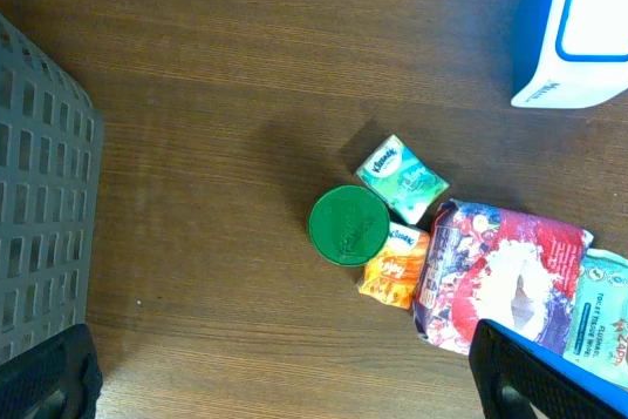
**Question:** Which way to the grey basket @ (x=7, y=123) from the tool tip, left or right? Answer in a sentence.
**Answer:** From the hand's current position, the grey basket is to the left.

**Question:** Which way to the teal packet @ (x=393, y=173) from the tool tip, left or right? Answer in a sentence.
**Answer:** From the hand's current position, the teal packet @ (x=393, y=173) is to the right.

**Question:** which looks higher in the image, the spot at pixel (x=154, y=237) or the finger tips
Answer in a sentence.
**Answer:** In the image, the spot at pixel (x=154, y=237) appears higher than the finger tips.

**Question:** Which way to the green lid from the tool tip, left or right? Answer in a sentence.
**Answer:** From the hand's current position, the green lid is to the right.

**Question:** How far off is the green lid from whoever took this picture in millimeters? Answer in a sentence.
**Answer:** The depth of the green lid is 310 mm.

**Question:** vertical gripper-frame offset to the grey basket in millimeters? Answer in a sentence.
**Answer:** For the arm to point straight at the grey basket, its up/down shift in the gripper's own frame is 13 mm up.

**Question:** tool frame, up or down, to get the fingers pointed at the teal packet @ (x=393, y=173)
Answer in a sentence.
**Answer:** In the tool frame, pointing straight at the teal packet @ (x=393, y=173) requires the gripper to move down.

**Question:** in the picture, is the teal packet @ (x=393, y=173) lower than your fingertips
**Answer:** No.

